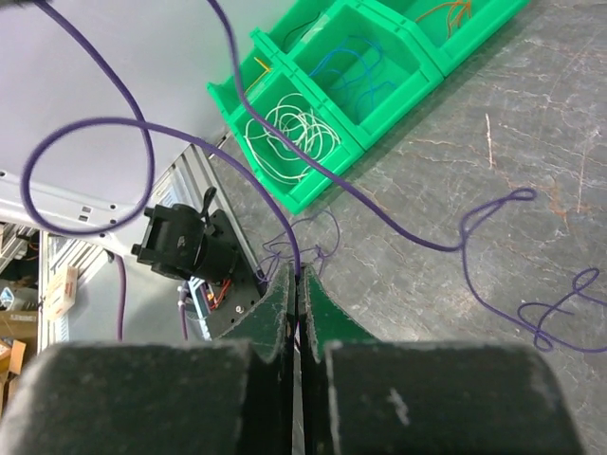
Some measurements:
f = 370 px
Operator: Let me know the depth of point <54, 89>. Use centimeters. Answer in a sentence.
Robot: The distance from the camera to point <54, 89> is 58.0 cm.
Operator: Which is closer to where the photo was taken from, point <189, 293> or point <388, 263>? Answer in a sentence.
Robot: Weighing point <189, 293> against point <388, 263> for camera distance, the nearer is point <388, 263>.
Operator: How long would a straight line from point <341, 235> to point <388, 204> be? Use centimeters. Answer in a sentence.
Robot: The Euclidean distance from point <341, 235> to point <388, 204> measures 6.8 cm.
